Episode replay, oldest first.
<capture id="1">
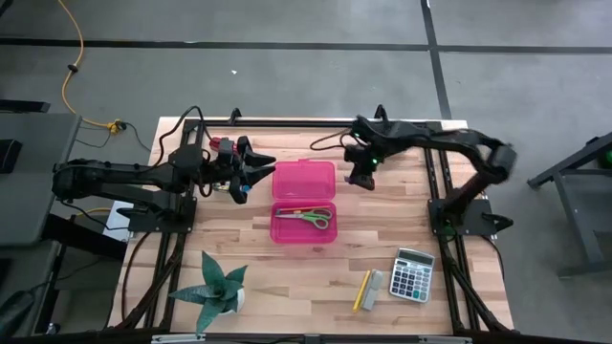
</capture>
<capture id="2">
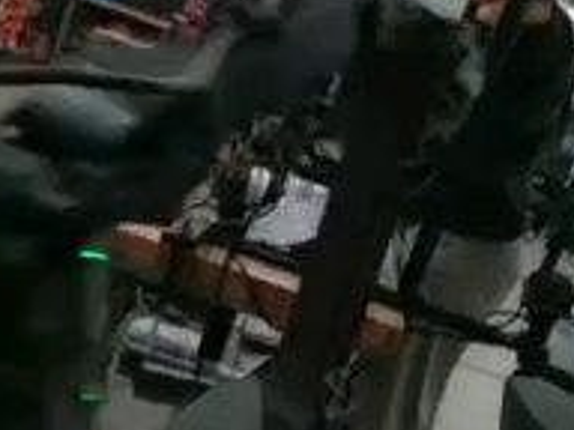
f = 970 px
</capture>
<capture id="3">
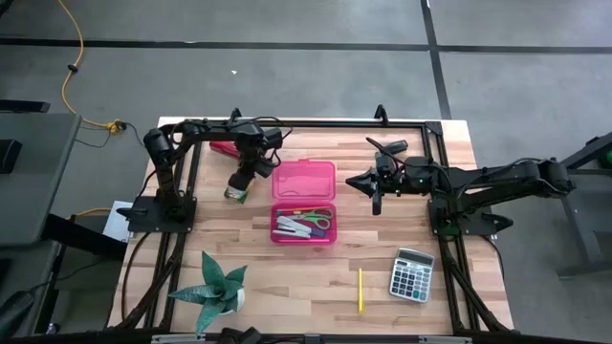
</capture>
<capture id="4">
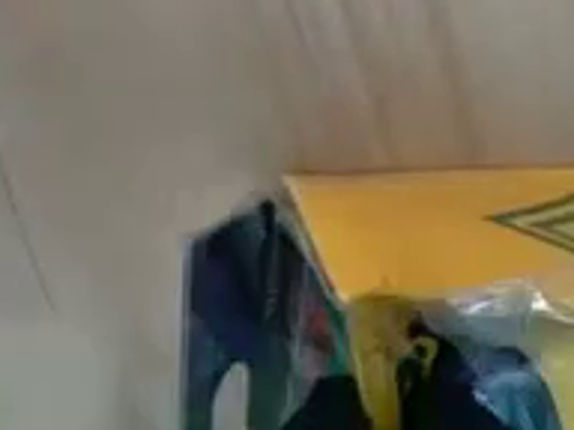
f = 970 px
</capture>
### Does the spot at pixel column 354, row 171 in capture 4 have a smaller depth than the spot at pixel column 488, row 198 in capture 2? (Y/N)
Y

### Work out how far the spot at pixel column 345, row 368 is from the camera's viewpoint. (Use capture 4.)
0.10m

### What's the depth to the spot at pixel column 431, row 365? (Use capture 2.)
1.89m

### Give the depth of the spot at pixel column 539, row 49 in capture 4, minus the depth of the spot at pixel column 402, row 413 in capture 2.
-1.79m

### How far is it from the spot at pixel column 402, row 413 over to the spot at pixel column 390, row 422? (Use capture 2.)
0.03m

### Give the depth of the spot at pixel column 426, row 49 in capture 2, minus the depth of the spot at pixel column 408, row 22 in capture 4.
0.45m

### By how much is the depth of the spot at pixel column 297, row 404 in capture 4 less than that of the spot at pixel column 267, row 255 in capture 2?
1.69m

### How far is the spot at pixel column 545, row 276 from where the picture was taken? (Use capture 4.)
0.10m

